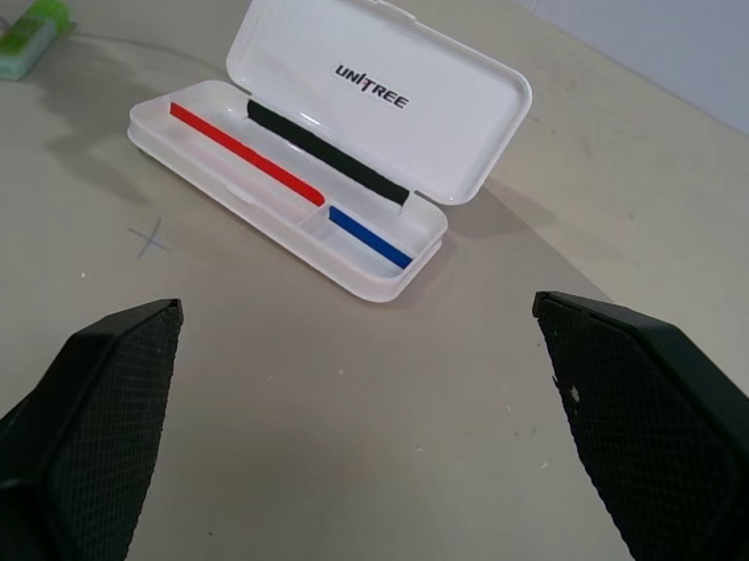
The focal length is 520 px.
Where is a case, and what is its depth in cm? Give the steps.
Position in the image: (418, 107)
Edges: (253, 225), (400, 9)
Span in pixels = √((400 − 253)² + (225 − 9)²) = 261 px
Physical span ≈ 15.9 cm
Depth = focal length × physical span / span in pixels = 520 × 15.9 / 261 = 31.7 cm
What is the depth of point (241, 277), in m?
0.280
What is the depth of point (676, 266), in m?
0.352
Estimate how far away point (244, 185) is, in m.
0.321
